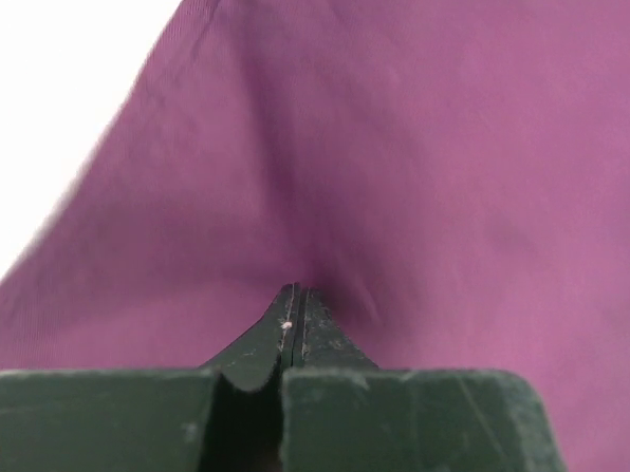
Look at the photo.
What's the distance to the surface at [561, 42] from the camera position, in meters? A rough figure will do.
Estimated at 0.17 m.

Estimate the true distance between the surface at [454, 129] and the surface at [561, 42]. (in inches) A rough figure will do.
It comes to 2 in.

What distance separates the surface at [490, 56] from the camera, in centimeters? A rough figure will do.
About 17 cm.

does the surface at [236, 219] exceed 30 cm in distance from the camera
No.

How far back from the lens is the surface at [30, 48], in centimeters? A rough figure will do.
I'd say 12 cm.

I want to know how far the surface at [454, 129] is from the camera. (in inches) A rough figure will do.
Roughly 7 in from the viewpoint.

